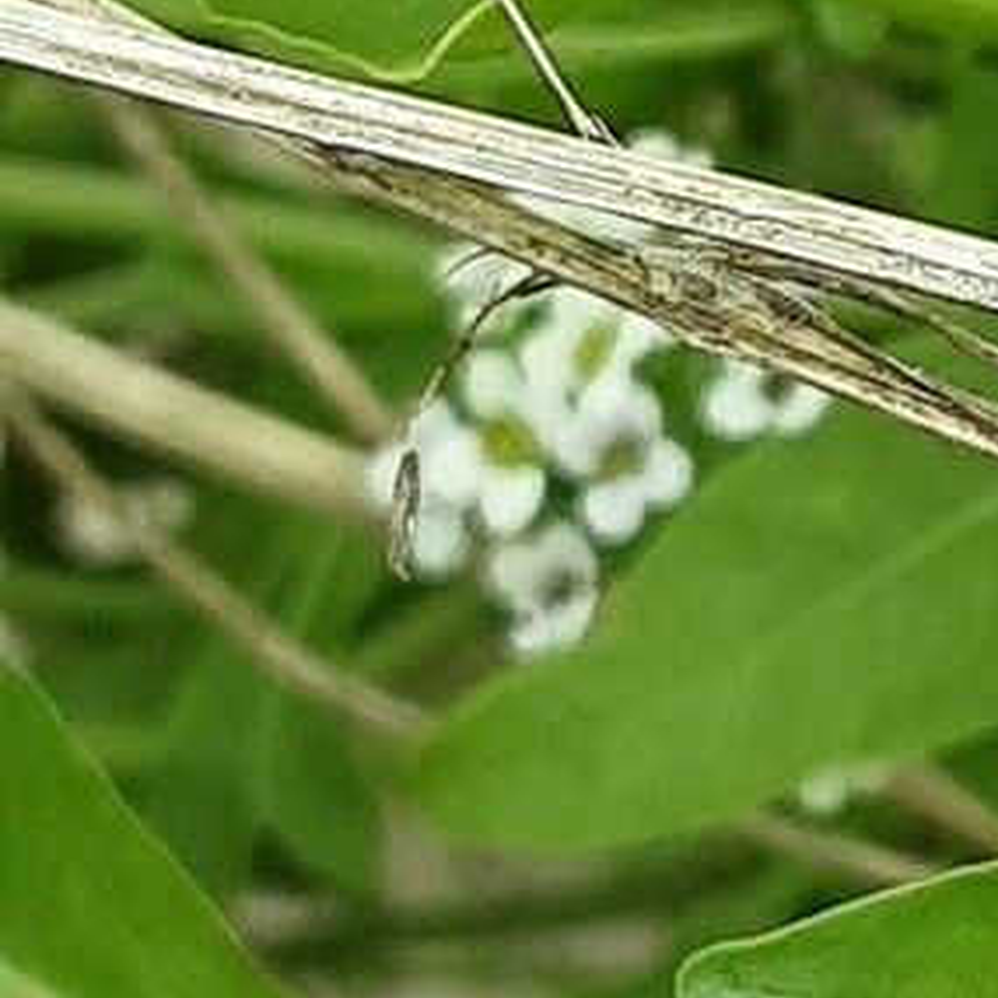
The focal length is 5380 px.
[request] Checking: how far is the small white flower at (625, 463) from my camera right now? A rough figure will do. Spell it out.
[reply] Nineteen centimetres
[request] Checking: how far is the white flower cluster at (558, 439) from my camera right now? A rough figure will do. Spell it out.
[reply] Eighteen centimetres
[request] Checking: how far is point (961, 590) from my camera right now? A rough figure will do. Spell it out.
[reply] Nineteen centimetres
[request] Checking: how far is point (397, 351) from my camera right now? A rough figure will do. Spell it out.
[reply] Twenty-three centimetres
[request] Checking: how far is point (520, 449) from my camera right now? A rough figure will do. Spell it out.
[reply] Nineteen centimetres
